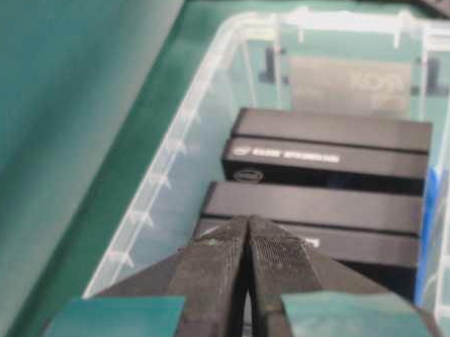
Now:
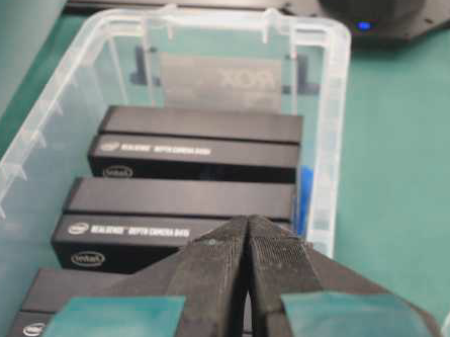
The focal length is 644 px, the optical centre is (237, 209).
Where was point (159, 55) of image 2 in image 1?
[289, 56]
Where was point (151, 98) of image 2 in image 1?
[278, 97]
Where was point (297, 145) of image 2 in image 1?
[426, 154]
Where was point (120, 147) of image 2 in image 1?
[252, 151]
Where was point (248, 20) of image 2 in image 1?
[379, 24]
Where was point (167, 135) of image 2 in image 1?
[296, 139]
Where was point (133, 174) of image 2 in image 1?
[263, 178]
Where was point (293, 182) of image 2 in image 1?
[421, 194]
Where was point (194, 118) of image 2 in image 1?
[323, 123]
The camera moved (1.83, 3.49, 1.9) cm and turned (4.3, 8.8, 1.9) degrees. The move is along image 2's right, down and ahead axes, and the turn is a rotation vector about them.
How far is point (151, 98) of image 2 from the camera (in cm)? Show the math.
Same point in image 1: (278, 97)
Lens distortion: small
With the camera's turn undone = (278, 97) rotated by (-4.3, -8.8, -1.9) degrees = (176, 146)
Disparity in y = 146 - 98 = 48 px
Pixels from centre = 146 - 209 = -63 px
Depth = (focal length * move down - pixels from centre * move ahead) / disparity = (644 * 3.49 - (-63) * 1.9) / 48 = (2247.56 - (-119.7)) / 48 = 2367.26 / 48 = 49.3 cm
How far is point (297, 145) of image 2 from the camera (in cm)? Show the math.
Same point in image 1: (426, 154)
Lens distortion: small
With the camera's turn undone = (426, 154) rotated by (-4.3, -8.8, -1.9) degrees = (321, 199)
Disparity in y = 199 - 145 = 54 px
Pixels from centre = 199 - 209 = -10 px
Depth = (focal length * move down - pixels from centre * move ahead) / disparity = (644 * 3.49 - (-10) * 1.9) / 54 = (2247.56 - (-19)) / 54 = 2266.56 / 54 = 42.0 cm
